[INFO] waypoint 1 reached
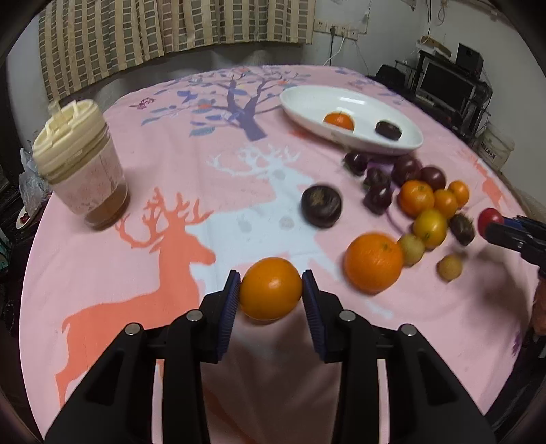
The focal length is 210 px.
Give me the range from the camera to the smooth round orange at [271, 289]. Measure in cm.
approx. 10.7 centimeters
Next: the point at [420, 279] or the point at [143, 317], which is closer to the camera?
the point at [143, 317]
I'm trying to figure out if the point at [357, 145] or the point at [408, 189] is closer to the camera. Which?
the point at [408, 189]
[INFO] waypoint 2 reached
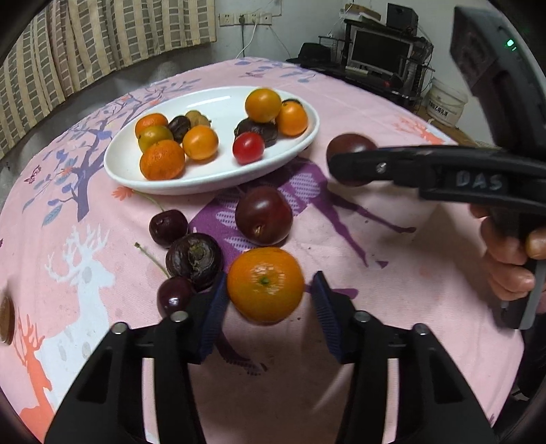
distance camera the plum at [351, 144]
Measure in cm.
approx. 12.5 centimeters
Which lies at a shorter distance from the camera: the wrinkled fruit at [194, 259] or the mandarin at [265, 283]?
the mandarin
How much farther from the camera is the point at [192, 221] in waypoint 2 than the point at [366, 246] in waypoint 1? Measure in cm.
2.8 centimeters
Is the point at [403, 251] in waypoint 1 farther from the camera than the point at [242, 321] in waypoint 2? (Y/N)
Y
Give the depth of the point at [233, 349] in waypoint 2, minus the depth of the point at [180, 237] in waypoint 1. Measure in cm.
-6.0 centimeters
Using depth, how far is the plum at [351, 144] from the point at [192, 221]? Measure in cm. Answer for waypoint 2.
approx. 13.1 centimeters
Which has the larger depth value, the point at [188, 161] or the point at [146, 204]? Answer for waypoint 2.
the point at [188, 161]
